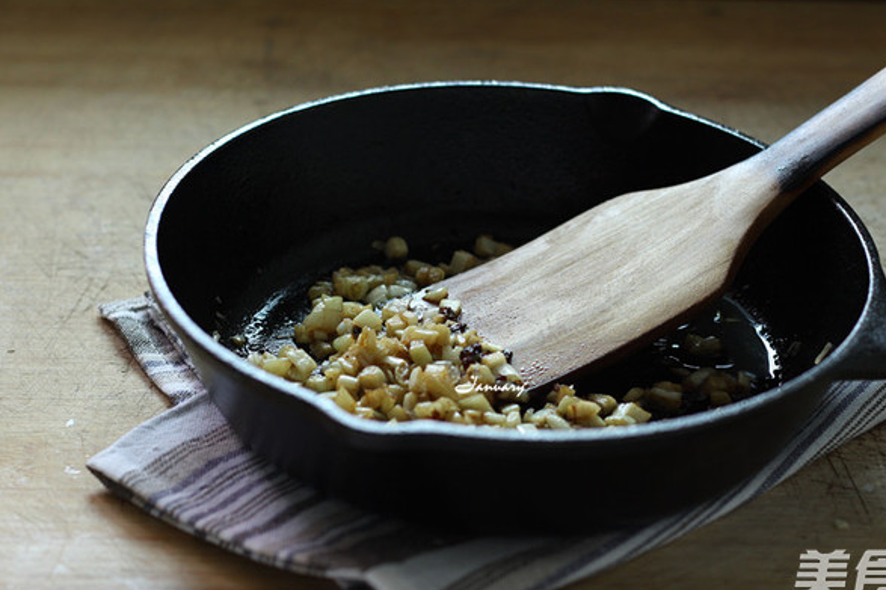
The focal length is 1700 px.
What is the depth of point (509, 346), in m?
0.58
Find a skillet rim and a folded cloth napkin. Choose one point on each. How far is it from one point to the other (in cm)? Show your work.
Skillet rim: at (452, 430), depth ≈ 47.0 cm
Folded cloth napkin: at (378, 545), depth ≈ 50.9 cm
Gap in the image plane ≈ 4.3 cm
Depth gap = 50.9 - 47.0 = 3.9 cm
Distance = √(gap in the image plane² + depth gap²) = √(4.3² + 3.9²) = 5.8 cm
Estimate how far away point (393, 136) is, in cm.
67.4
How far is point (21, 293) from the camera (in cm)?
64.0
